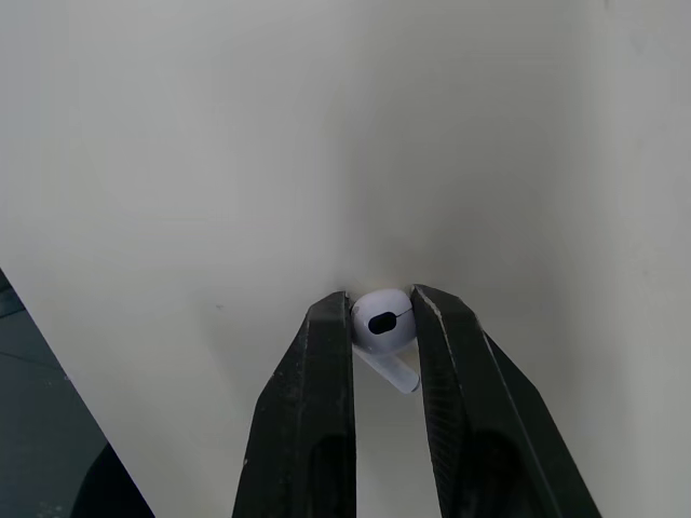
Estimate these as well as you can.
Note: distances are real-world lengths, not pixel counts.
Point (608, 24) to point (239, 103), how far? Tell me briefly. Close to 75 mm.
Say which is nearer to the lens: point (172, 65) or point (241, 345). Tell me briefly. It looks like point (172, 65) is nearer.
For the log: distance between point (172, 65) and point (241, 345)? Tell me briefly. I'd say 67 mm.
